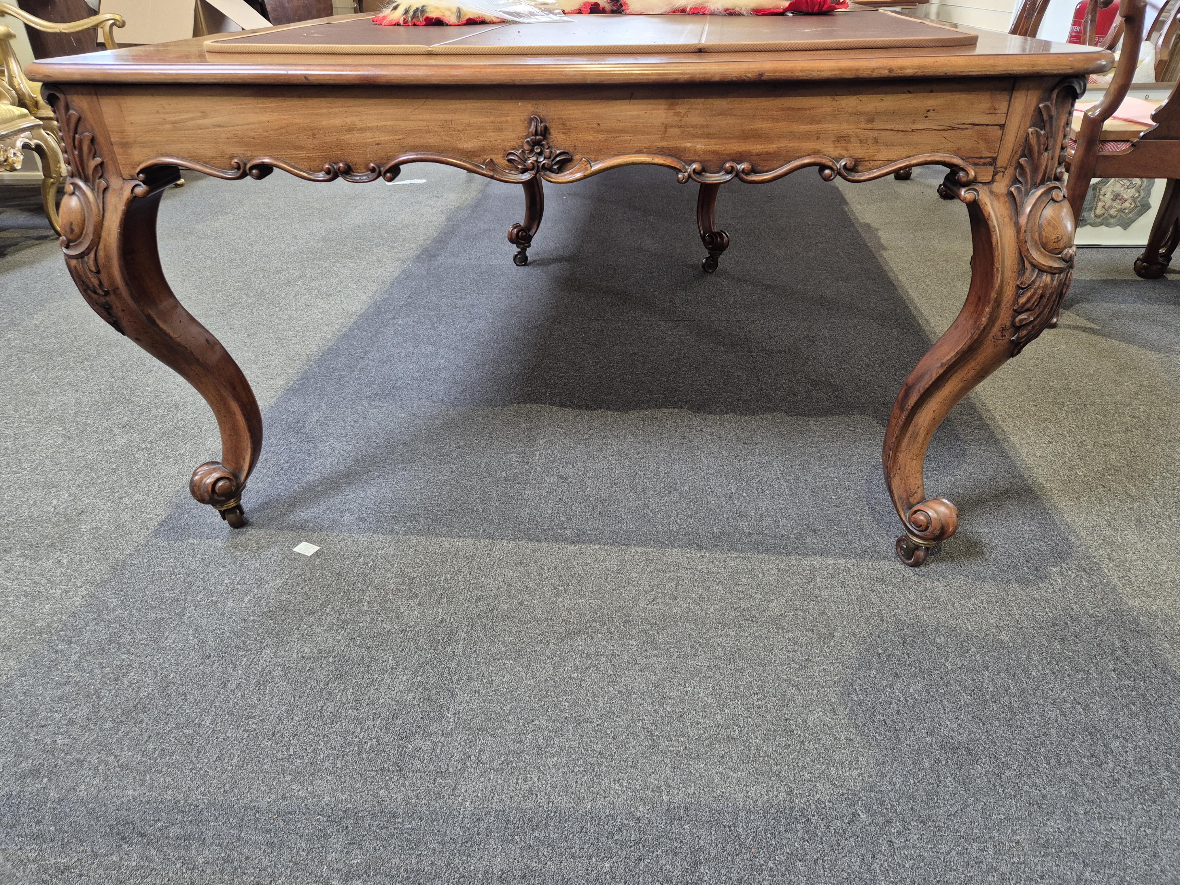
The depth at the carved scroll motif @ x=567, y=169 is 1.25 metres.
The depth at the spot at pixel x=977, y=744 is 1.18 metres.
The depth at the carved table apron is 1.24 metres.
The depth at the polished table top @ x=574, y=70 is 1.16 metres.
The depth at the spot at pixel x=1144, y=528 is 1.51 metres.
